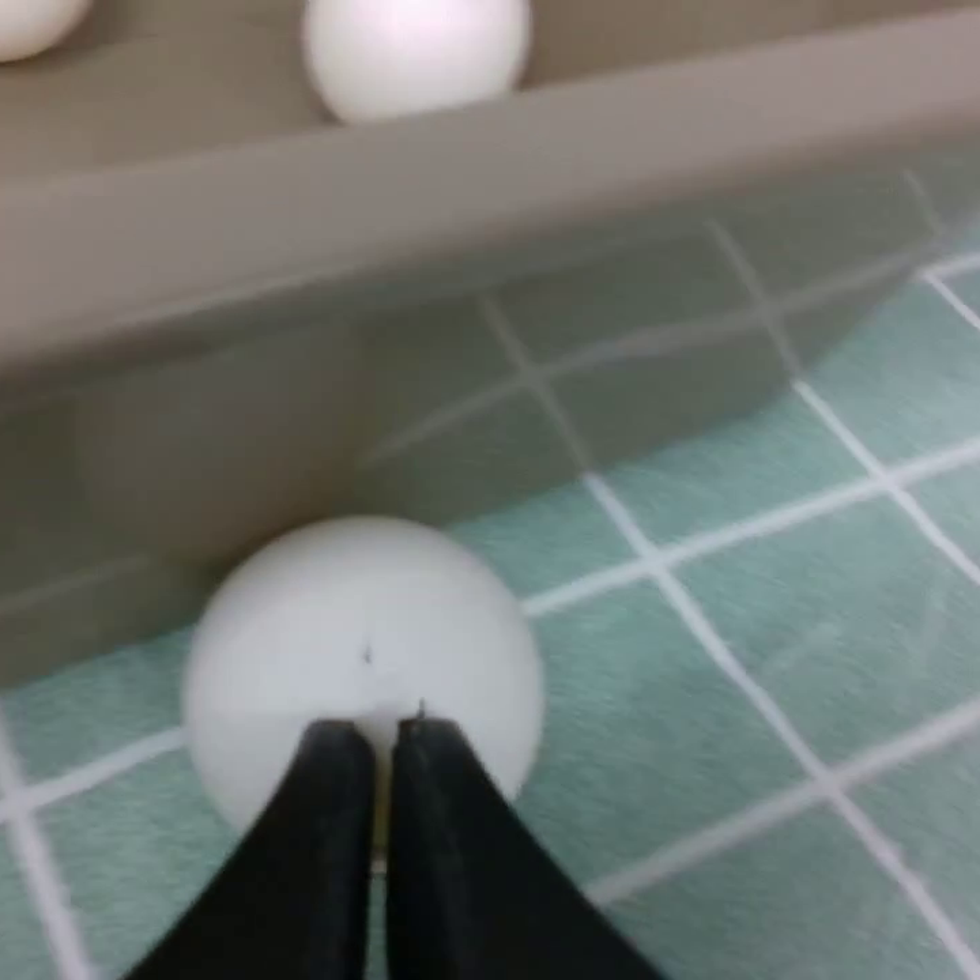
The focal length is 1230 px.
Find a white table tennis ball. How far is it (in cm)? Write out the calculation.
Pixel: (404, 56)
Edges: (306, 61), (526, 61)
Span in pixels = 526 - 306 = 220 px
Physical span ≈ 3.9 cm
Depth = focal length * physical span / span in pixels = 1230 * 3.9 / 220 = 21.8 cm
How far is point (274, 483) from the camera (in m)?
0.125
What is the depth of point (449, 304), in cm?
10.4
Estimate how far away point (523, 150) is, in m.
0.080
